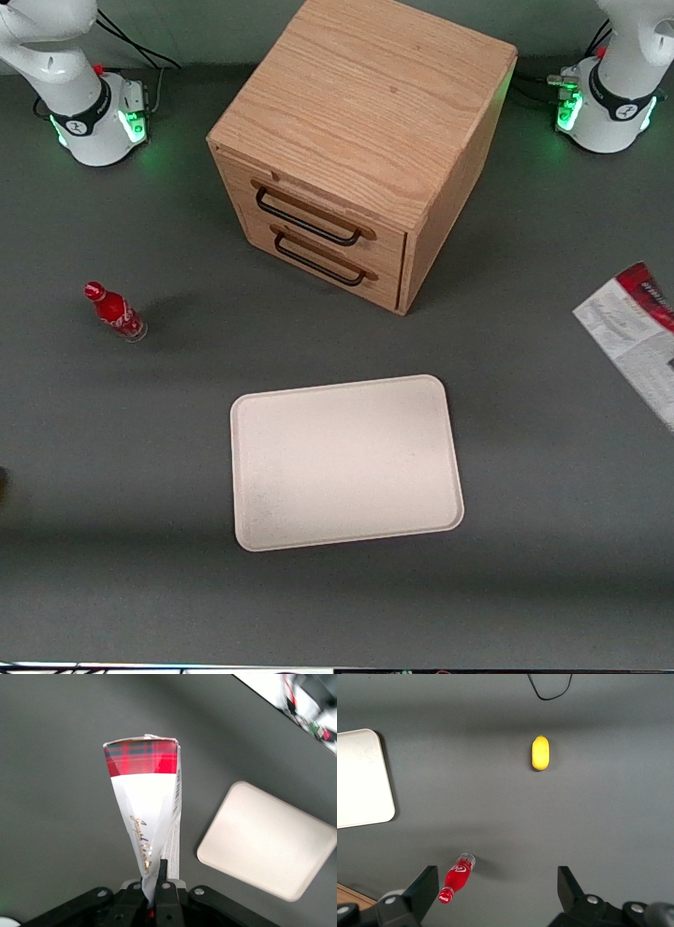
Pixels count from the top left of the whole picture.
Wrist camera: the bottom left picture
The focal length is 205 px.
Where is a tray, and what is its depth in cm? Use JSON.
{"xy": [268, 837], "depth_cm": 61.5}
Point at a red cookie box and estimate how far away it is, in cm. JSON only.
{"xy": [150, 811], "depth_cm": 12.0}
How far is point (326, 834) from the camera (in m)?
0.623
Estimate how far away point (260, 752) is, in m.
0.565
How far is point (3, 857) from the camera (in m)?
0.594
